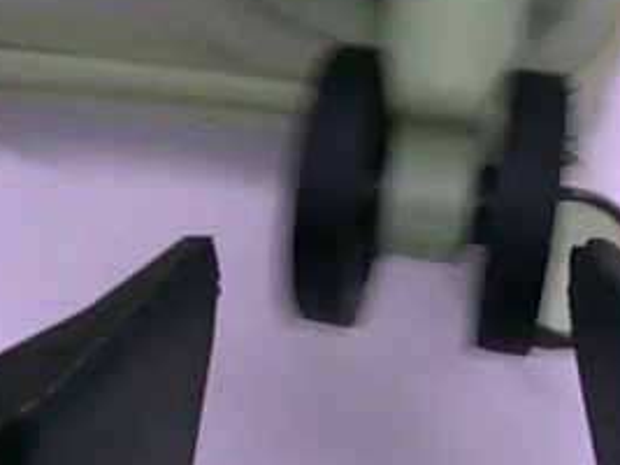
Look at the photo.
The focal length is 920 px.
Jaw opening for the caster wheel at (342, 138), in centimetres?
About 1.5 centimetres

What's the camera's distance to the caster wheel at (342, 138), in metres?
About 0.160 metres

